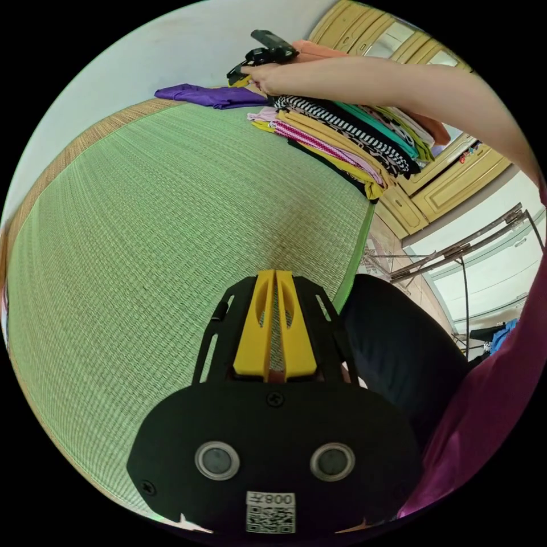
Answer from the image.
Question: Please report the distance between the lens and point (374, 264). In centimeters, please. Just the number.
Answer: 173.0

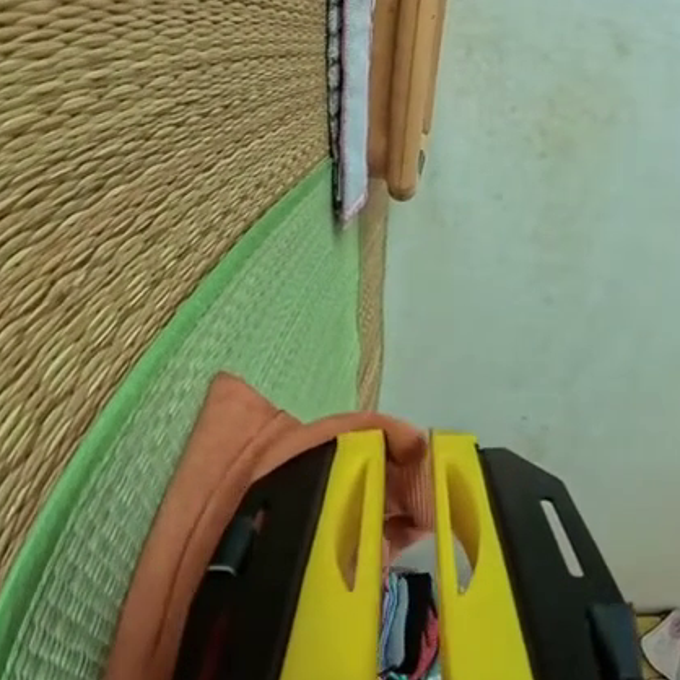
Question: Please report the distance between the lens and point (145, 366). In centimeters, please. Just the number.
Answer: 23.9

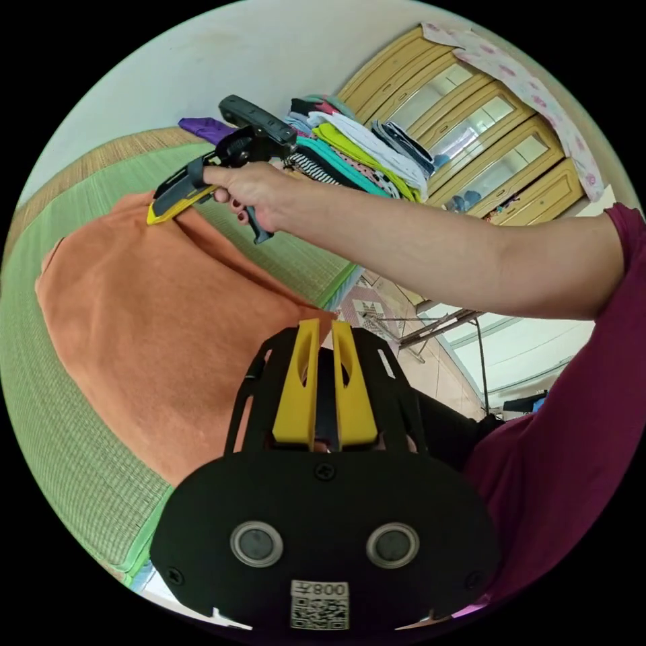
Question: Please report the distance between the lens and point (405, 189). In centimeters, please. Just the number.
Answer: 58.7

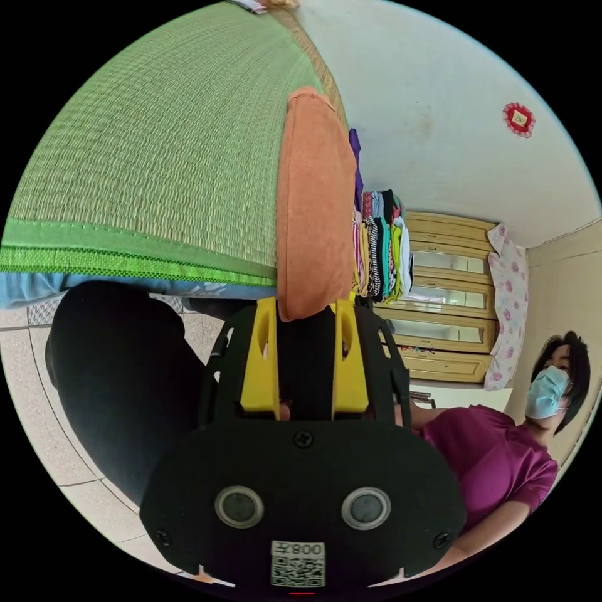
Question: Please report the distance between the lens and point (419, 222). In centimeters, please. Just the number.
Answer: 226.5

